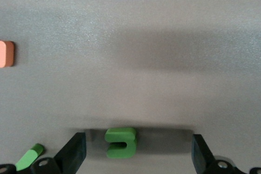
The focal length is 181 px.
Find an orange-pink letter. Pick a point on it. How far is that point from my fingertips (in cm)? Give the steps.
Where the fingertips would meet: pixel (138, 142), depth ~ 16.4 cm
Orange-pink letter: pixel (7, 53), depth ~ 13.2 cm
Ahead = object depth - fingertip depth = 13.2 - 16.4 = -3.2 cm
Right of the fingertips ~ -9.5 cm
Down from the fingertips ~ -7.8 cm
Distance = sqrt(ahead**2 + right**2 + down**2) = sqrt((-3.2)**2 + (-9.5)**2 + (-7.8)**2) = 12.7 cm
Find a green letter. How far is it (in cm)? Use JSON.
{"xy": [120, 141], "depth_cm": 14.2}
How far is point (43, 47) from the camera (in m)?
0.137
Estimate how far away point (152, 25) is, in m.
0.133
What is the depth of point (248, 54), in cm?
13.6
